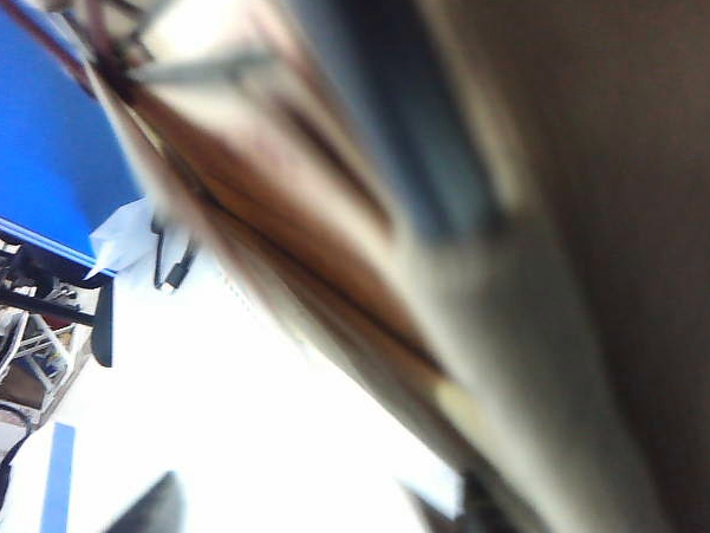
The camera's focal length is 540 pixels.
z offset the surface at (204, 294) from the surface at (399, 515) (centimetres): 20.7
line length the surface at (399, 515) to the surface at (233, 368) (centimetres): 15.3
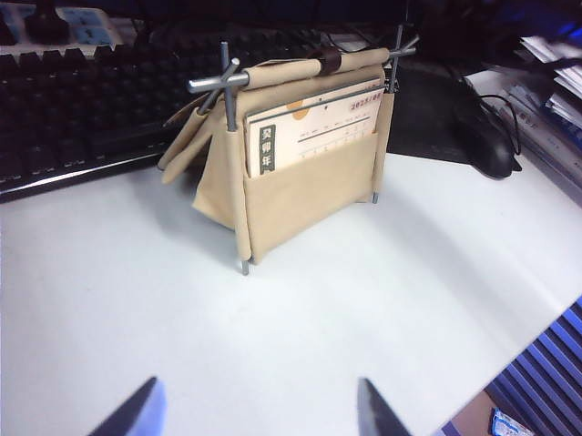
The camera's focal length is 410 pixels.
z offset the surface at (413, 118) from the surface at (59, 62) (centimetres): 20.9
line length the surface at (413, 118) to the surface at (342, 174) (centimetres): 26.1
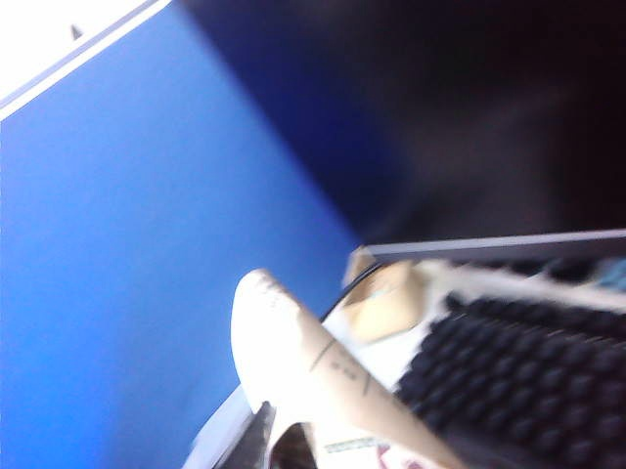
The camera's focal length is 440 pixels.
line length the surface at (358, 106) to the surface at (567, 225) (centimetres): 12.5
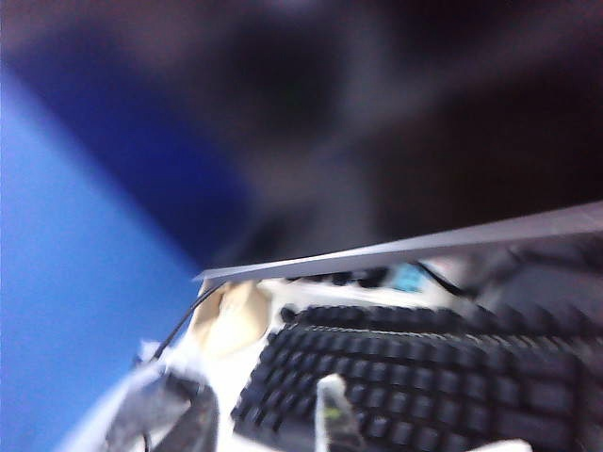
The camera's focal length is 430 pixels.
line length the surface at (56, 260) to the surface at (174, 68) (centimetres): 37.1
